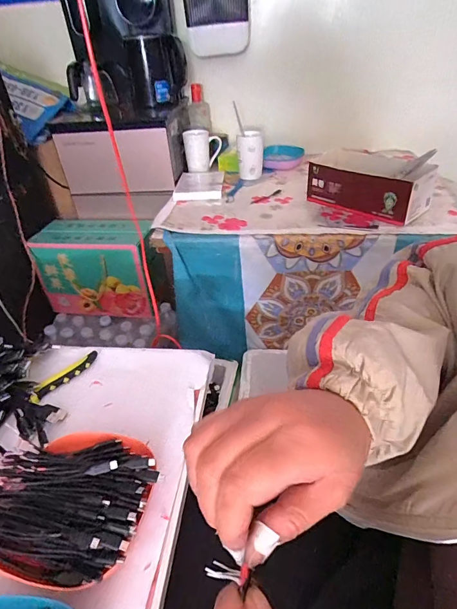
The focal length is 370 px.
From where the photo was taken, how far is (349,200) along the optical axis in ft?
2.727

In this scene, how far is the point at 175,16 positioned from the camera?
96.2 cm

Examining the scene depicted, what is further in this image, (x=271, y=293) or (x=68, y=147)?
(x=68, y=147)

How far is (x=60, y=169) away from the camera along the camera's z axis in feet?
3.382

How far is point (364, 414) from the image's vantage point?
0.238m

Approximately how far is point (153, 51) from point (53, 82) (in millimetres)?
383

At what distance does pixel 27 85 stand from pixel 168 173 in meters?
0.502

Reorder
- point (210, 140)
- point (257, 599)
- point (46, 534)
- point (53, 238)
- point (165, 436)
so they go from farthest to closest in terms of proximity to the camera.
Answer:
point (210, 140)
point (53, 238)
point (165, 436)
point (46, 534)
point (257, 599)

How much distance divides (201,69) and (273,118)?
0.822ft

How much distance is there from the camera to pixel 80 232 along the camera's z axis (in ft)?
3.352

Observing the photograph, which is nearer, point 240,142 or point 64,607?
point 64,607

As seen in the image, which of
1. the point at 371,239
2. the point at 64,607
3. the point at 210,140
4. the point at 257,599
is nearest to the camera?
the point at 257,599

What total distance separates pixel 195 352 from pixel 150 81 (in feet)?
2.694

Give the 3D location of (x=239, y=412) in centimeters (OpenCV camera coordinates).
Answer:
(0.6, 6.3, 21.6)

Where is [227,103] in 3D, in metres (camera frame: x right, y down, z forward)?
(-0.003, -0.601, 1.116)

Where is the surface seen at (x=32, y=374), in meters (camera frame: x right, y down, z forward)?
(-0.271, 0.097, 0.516)

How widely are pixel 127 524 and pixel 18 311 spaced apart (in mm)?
863

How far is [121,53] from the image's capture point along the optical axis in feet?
3.290

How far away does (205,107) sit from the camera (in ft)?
3.646

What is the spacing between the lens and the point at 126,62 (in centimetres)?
100.6

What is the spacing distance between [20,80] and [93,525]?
120.9 cm

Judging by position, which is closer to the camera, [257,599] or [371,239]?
[257,599]

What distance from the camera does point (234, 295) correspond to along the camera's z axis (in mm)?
876
